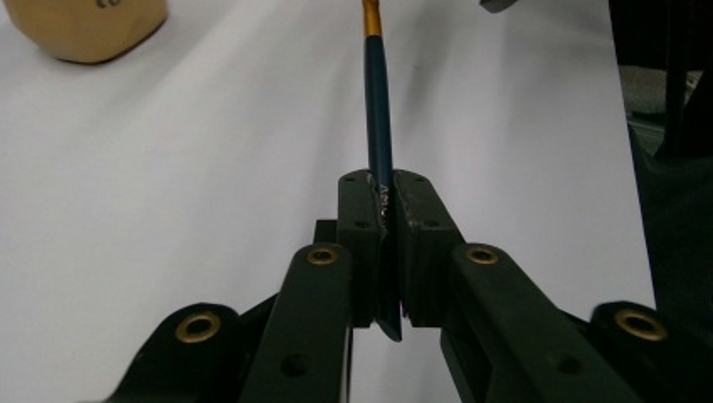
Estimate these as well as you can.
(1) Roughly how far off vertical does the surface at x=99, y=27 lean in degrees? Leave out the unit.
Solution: 0
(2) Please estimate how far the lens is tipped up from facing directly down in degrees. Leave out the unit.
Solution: 35
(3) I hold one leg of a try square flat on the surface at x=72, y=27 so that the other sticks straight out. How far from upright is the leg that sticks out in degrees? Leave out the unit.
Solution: 81
